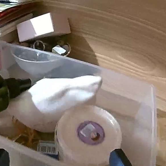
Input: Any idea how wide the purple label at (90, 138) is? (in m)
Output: 0.028
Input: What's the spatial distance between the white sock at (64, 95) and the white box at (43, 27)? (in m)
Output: 0.146
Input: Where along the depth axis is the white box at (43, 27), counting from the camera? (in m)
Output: 0.258
